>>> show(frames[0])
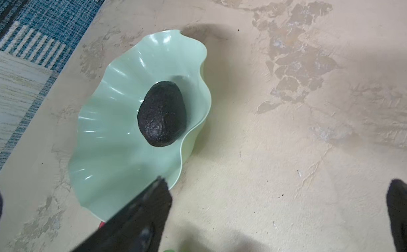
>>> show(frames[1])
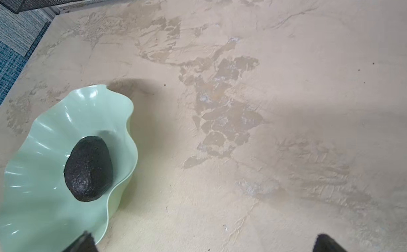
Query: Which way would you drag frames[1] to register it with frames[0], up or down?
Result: up
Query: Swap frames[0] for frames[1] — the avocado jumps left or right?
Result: left
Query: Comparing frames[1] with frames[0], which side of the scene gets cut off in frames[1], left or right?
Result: left
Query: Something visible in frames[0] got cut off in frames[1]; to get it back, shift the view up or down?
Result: down
